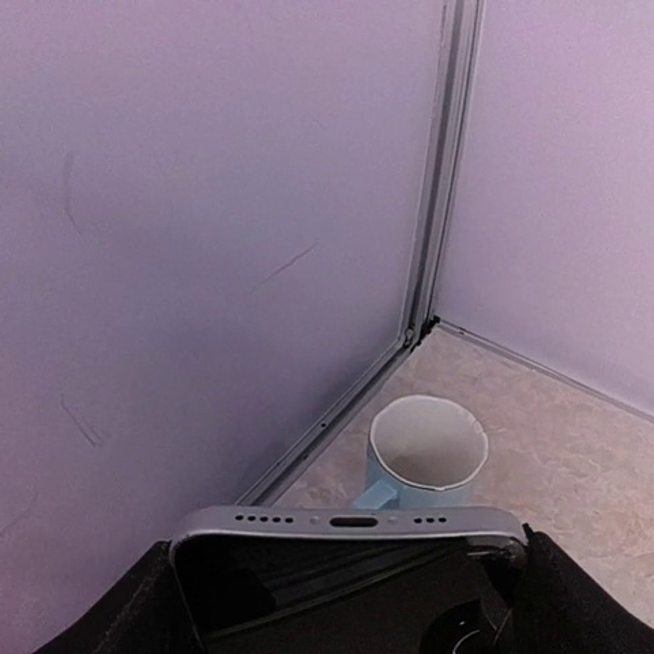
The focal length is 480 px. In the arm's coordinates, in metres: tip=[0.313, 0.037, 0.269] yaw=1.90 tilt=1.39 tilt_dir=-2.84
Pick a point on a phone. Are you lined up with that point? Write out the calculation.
Phone: at (342, 579)
Where the gripper would land, going straight down: (349, 565)
Offset right in the image ≈ -0.002 m
Offset up in the image ≈ -0.010 m
Image right, in the arm's axes = (cos(yaw), sin(yaw)) = (cos(1.90), sin(1.90)) = (-0.323, 0.946)
Image up, in the arm's axes = (-sin(yaw), cos(yaw)) = (-0.946, -0.323)
Move = offset right * image right + offset up * image up = -0.002 * (-0.323, 0.946) + (-0.010) * (-0.946, -0.323) = (0.010, 0.001) m
Target = tip + move = (0.313, 0.037) + (0.010, 0.001) = (0.323, 0.038) m
Distance to move = sqrt(0.010^2 + 0.001^2) = 0.010 m
Lined up (within 0.02 m)? 0.010 < 0.02, so yes
